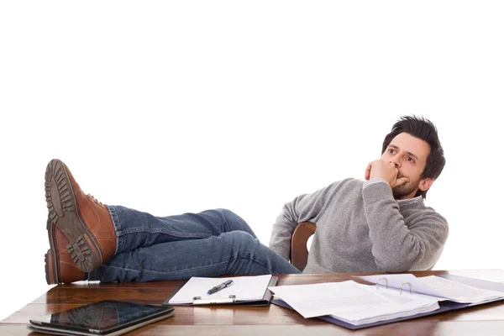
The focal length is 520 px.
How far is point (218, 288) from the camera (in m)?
1.404
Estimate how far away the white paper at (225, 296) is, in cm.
141.1
